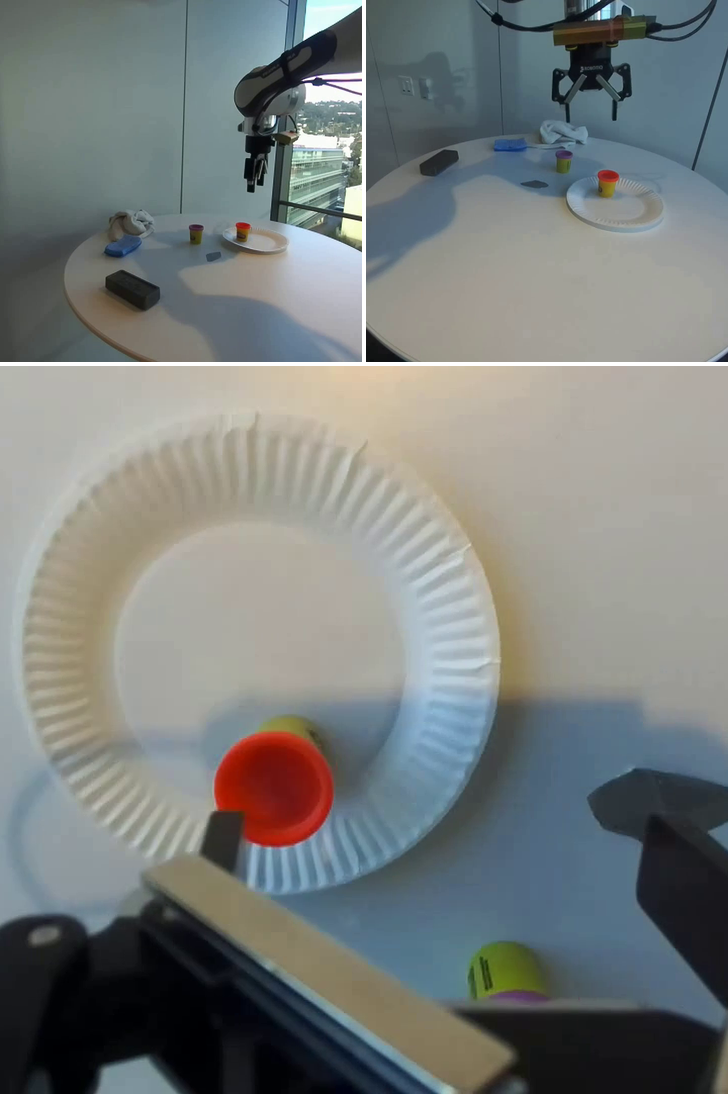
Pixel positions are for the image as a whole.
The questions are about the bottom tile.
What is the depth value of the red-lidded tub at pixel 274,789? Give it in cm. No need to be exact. The red-lidded tub at pixel 274,789 sits about 32 centimetres away.
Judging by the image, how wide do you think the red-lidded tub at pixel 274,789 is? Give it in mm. About 51 millimetres.
